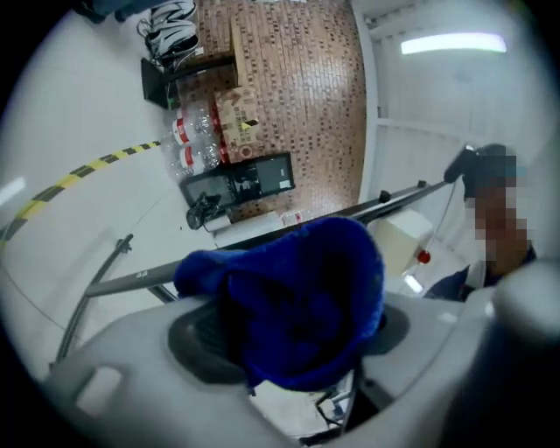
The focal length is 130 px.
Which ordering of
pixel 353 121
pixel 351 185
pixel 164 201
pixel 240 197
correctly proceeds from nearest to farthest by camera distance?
pixel 164 201, pixel 240 197, pixel 353 121, pixel 351 185

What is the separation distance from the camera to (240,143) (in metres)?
0.931

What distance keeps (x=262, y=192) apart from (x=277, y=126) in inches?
30.88

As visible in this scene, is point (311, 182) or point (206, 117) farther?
point (311, 182)

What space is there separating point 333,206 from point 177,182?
2124 mm

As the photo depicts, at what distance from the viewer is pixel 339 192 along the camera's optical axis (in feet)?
6.655

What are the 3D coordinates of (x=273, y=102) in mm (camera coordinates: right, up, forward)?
(-130, 1266, 1112)

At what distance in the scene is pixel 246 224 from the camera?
60.94 inches

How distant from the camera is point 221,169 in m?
0.978

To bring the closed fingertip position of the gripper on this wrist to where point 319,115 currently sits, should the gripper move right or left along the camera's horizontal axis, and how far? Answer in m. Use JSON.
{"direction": "right", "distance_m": 0.403}

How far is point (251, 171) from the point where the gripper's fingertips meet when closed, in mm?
1120

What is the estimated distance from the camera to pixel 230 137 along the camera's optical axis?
0.885m

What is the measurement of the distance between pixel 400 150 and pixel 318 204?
161.5 cm

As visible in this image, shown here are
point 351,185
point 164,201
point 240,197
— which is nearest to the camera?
point 164,201

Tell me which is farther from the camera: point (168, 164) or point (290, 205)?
point (290, 205)

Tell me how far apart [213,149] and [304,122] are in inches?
42.82

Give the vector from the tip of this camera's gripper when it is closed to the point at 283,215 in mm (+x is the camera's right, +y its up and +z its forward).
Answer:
(-41, 140, 1536)

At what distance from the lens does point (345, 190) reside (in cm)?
204.5

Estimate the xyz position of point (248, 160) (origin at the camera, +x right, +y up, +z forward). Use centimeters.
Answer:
(-30.6, 51.8, 102.4)

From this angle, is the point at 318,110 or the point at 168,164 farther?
the point at 318,110

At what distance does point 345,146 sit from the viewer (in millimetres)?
1636

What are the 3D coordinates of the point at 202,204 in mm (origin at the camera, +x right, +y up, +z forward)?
(-694, 153, 995)

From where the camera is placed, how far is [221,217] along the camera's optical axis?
1292mm

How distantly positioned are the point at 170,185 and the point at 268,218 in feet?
3.477

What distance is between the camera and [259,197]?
1.223 meters

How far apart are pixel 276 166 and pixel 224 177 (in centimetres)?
45.3
